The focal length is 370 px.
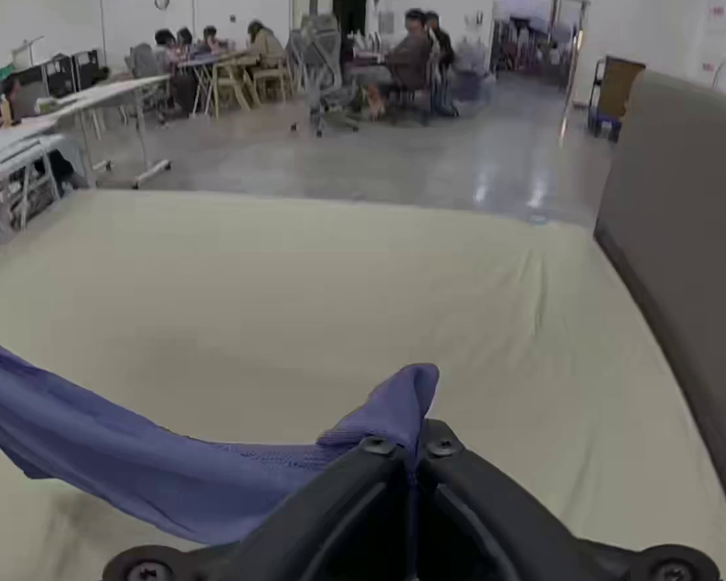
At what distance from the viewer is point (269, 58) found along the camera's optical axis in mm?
4343

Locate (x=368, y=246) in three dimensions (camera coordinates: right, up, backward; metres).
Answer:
(0.014, 0.107, -0.910)

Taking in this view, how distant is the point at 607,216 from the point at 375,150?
249.7 centimetres

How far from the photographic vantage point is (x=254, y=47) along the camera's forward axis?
425.1 centimetres

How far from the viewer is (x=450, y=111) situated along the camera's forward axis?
4040mm

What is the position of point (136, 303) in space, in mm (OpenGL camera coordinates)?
(-501, -36, -739)

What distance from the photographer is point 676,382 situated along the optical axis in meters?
0.53

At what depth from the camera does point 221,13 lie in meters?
5.21

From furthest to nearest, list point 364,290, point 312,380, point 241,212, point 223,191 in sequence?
point 223,191
point 241,212
point 364,290
point 312,380

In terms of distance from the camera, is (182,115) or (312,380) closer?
(312,380)

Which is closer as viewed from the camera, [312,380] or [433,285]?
[312,380]

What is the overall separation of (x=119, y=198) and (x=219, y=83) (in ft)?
11.77

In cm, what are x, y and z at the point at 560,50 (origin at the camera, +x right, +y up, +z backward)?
(332.9, 413.7, -493.6)

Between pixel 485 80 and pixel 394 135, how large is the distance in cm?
277.8

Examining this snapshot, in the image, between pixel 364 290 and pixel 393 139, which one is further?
pixel 393 139

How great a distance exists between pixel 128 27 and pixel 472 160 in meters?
7.45

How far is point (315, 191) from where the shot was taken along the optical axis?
2393 mm

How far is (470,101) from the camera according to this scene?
16.065 ft

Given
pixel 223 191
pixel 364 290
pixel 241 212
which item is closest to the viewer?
pixel 364 290

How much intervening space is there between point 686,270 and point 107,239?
1438 mm

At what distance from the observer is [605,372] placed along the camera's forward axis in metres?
0.57

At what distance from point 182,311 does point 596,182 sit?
3285mm

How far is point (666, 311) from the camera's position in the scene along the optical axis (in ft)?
1.93
